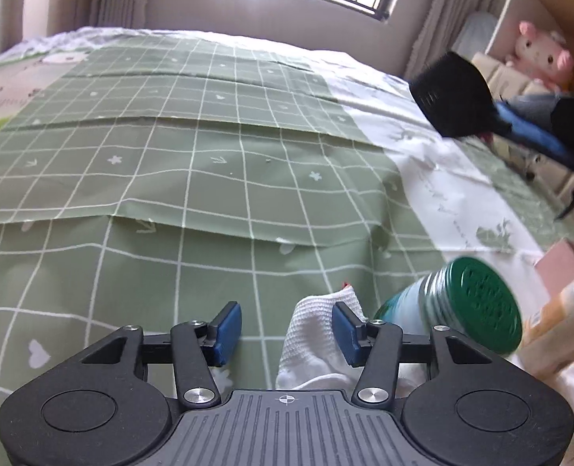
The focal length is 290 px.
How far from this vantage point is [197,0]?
1.299m

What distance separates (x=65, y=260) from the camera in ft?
0.462

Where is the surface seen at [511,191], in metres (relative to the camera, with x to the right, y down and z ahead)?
(0.502, -0.097, 0.517)

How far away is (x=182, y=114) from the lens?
0.328 metres

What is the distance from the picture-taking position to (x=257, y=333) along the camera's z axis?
0.162 meters

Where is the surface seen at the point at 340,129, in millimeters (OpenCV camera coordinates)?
(80, -156, 420)

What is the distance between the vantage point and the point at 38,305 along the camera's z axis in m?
0.115

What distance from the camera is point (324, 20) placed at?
1.539 m

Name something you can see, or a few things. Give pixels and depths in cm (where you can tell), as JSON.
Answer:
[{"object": "green checked sheet", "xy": [190, 176], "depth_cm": 23.4}, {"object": "orange bottle", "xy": [557, 325]}, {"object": "pink plush", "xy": [541, 55]}, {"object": "green-capped bottle", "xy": [470, 306], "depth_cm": 12.3}, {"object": "white knitted cloth", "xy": [316, 345]}]

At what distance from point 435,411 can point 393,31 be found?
223.7 centimetres

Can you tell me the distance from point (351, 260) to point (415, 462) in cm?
18.1

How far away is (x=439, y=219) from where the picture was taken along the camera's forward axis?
0.320 meters

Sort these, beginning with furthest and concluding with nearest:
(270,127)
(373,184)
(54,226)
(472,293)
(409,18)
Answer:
(409,18) > (270,127) > (373,184) > (54,226) > (472,293)

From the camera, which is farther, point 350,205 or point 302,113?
point 302,113

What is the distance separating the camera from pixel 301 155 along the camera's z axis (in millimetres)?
321

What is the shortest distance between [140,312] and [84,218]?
0.263 ft

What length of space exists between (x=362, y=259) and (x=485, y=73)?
1.340 meters

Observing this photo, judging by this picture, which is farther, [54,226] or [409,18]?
[409,18]
